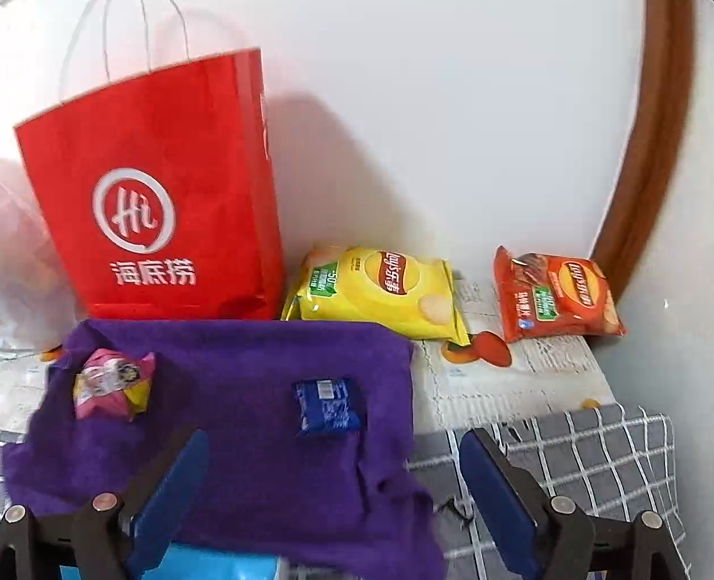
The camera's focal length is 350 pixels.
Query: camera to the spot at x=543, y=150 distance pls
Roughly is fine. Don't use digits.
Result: three hundred sixty-six millimetres
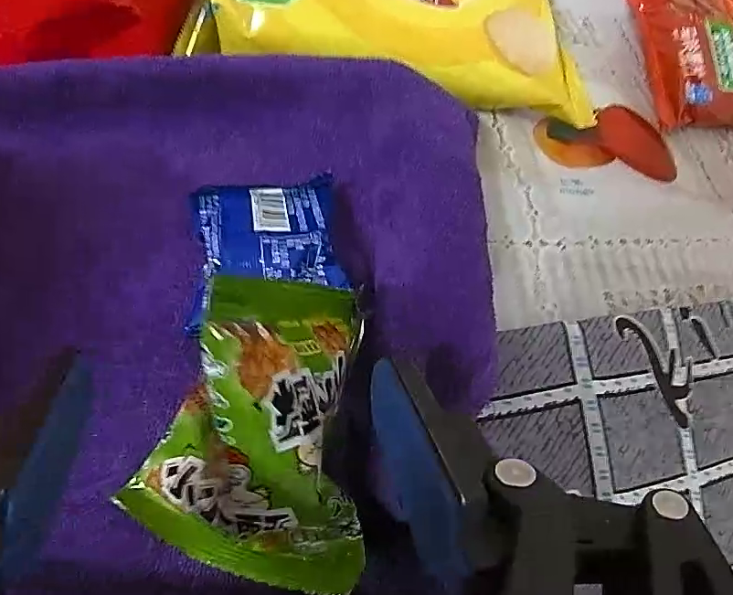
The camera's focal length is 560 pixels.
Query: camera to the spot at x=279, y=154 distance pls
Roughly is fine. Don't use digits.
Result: two hundred three millimetres
